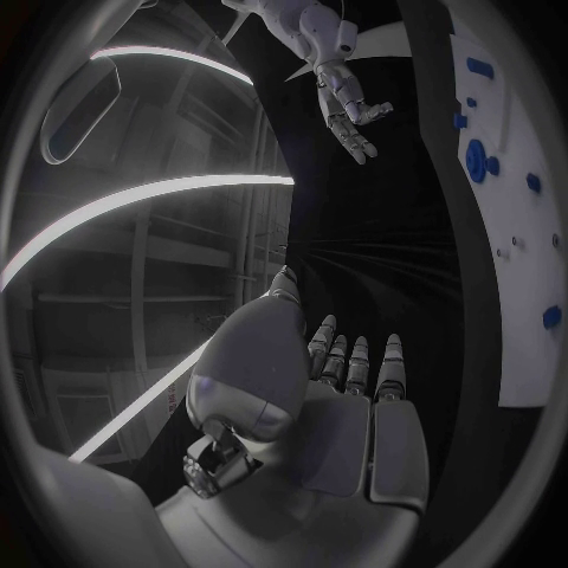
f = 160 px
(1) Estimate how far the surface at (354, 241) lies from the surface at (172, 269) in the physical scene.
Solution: ~2.06 m.
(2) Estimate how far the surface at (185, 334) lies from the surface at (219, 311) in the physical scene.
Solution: ~0.59 m.
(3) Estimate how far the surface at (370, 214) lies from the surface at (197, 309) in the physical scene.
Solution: ~2.29 m.
